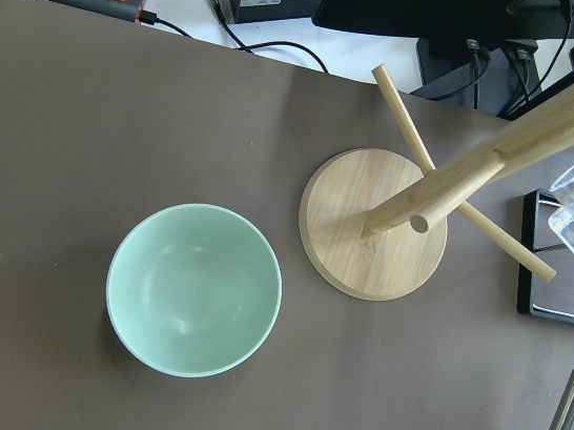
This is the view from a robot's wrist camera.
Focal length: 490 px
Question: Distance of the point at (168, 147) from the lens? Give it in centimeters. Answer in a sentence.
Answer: In camera coordinates, the point at (168, 147) has a depth of 45.6 centimeters.

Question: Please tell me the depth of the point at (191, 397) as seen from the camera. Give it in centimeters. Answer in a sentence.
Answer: The distance between the camera and the point at (191, 397) comes out to 41.5 centimeters.

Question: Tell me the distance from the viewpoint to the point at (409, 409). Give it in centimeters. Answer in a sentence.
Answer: In camera coordinates, the point at (409, 409) has a depth of 44.9 centimeters.

